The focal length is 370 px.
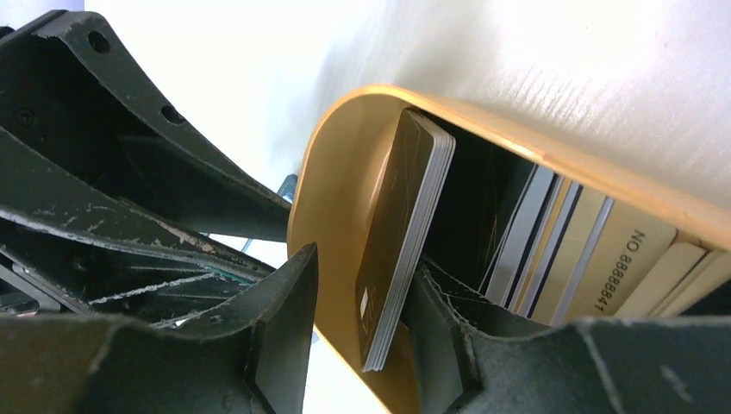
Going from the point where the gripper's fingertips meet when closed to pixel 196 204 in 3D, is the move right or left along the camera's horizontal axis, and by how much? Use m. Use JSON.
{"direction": "left", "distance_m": 0.073}

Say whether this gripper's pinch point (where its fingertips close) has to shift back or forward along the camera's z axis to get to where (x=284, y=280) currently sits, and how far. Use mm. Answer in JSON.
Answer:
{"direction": "back", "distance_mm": 47}

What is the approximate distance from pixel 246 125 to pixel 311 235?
5.12 inches

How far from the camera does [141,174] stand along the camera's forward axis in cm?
15.8

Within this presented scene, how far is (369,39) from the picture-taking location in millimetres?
173

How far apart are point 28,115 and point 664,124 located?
19.1 centimetres

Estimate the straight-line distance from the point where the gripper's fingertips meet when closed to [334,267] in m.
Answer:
0.03

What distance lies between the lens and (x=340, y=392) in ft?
0.67

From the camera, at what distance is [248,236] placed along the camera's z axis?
18.1cm

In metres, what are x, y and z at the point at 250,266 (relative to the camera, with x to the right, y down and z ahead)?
(-0.043, 0.022, 0.140)

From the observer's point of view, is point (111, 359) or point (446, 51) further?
point (446, 51)

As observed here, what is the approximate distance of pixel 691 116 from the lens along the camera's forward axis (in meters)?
0.10

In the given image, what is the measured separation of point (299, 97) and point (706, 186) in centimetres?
18.2

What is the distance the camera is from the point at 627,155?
0.11m

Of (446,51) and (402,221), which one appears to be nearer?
(402,221)

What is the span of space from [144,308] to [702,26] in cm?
20.8

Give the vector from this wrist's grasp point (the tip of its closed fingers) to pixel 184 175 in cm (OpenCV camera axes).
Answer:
(-7.3, -3.0, 0.4)

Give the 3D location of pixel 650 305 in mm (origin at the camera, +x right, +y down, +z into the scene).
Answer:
(74, 25, 95)

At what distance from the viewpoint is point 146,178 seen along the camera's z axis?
0.521 ft

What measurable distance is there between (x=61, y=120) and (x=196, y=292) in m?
0.08

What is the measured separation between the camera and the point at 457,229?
0.13 meters

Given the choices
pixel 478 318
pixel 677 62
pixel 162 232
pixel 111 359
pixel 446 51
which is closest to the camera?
pixel 111 359

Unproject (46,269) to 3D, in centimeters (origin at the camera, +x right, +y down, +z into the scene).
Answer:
(-10.4, 2.0, 12.2)

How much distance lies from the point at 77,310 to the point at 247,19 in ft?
0.64

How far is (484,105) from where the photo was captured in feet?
0.45

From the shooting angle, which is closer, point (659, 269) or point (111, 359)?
point (111, 359)

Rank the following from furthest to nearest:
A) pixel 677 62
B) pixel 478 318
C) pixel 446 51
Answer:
pixel 446 51 > pixel 677 62 > pixel 478 318
